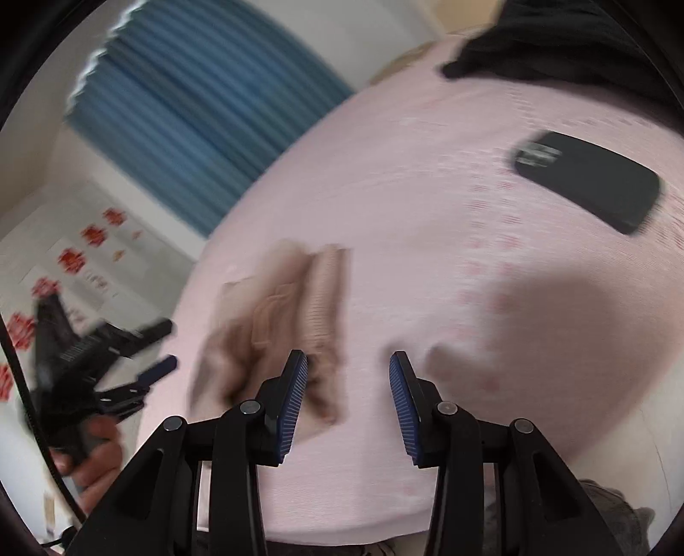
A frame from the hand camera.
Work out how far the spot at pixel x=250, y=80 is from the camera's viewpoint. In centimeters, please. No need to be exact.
I'd say 148 cm.
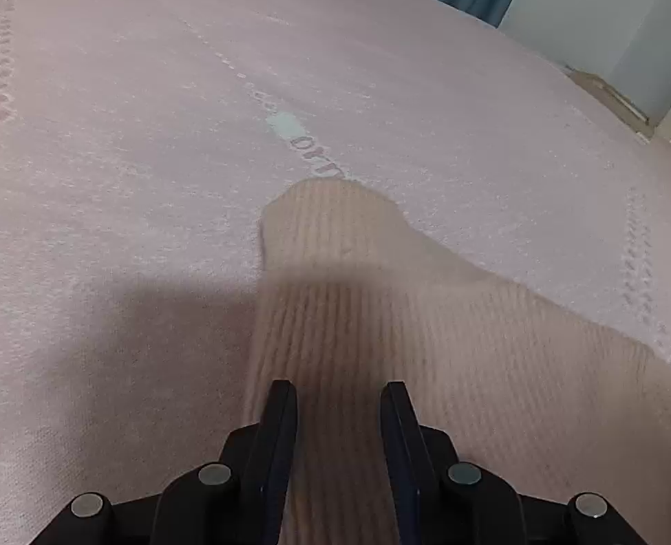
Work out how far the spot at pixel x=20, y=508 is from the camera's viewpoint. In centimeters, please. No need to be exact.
I'd say 9 cm.
